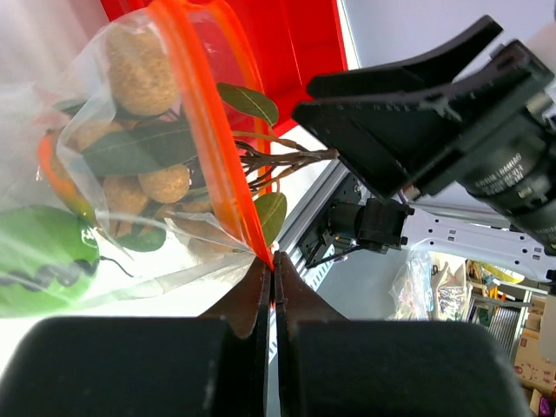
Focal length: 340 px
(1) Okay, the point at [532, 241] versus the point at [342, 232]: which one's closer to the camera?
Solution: point at [532, 241]
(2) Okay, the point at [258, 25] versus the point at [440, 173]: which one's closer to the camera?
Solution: point at [440, 173]
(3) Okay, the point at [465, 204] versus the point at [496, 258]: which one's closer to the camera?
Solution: point at [496, 258]
